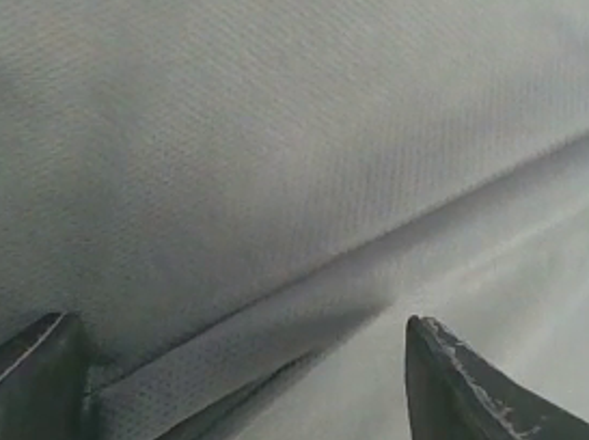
Which lies at the greater depth: the grey cloth at pixel (298, 37) or point (480, 167)?
Point (480, 167).
Which lies at the greater depth: point (540, 16) or point (484, 378)?
Point (540, 16).
Which lies at the greater depth: point (65, 59) or point (490, 285)?
Point (490, 285).
Which lies at the greater depth: point (482, 421) or point (55, 22)?
Point (55, 22).
Estimate the true distance between point (482, 421) and the grey cloth at pixel (298, 37).
About 0.078 metres.
What distance is there between point (484, 378) and point (490, 285)?
About 0.076 metres.
Taking depth into account, what's the distance between point (540, 16) and point (65, 59)?
About 0.095 metres.
